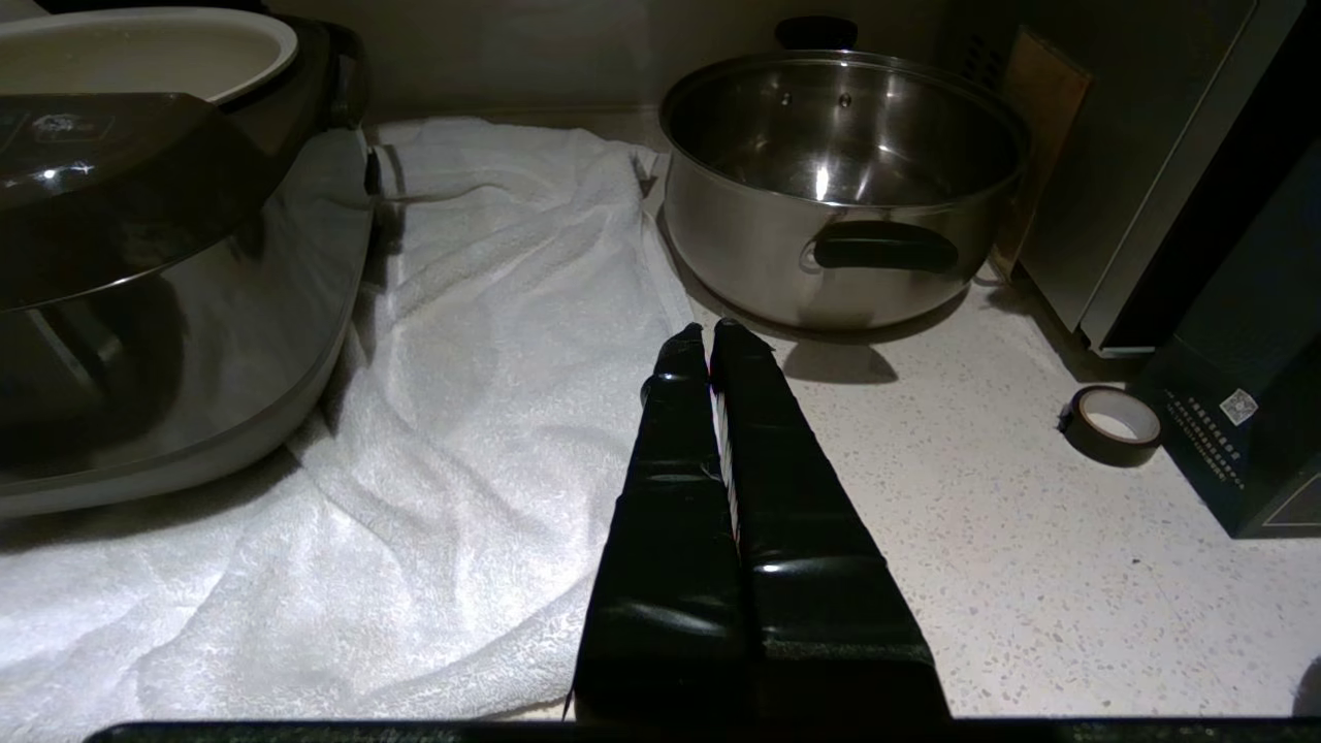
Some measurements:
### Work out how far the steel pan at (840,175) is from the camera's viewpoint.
54.8 cm

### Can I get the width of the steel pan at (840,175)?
22.3 cm

